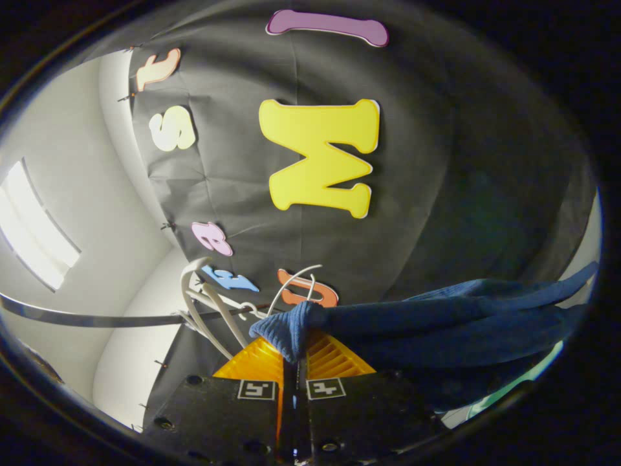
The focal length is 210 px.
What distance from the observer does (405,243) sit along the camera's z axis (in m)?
0.54

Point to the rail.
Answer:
(89, 318)

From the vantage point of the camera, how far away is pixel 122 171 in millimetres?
1319

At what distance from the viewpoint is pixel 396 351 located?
121 millimetres

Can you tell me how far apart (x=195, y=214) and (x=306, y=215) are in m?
0.52

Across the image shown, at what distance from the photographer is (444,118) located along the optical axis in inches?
12.66

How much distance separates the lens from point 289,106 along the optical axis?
1.336 ft

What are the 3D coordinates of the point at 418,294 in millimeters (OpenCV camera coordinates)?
(372, 230, 613)

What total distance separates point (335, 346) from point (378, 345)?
1.85 inches

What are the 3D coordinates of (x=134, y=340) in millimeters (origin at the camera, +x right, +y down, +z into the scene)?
(-1698, 1199, 1205)

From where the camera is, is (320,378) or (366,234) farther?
(366,234)

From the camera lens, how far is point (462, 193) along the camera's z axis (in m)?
0.41

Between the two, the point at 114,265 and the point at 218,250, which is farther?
the point at 114,265

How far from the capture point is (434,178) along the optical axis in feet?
1.39

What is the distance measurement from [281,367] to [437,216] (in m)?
0.54

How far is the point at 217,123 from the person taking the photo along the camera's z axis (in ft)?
1.68

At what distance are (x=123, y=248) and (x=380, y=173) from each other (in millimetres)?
2302

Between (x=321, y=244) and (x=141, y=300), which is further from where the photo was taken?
(x=141, y=300)
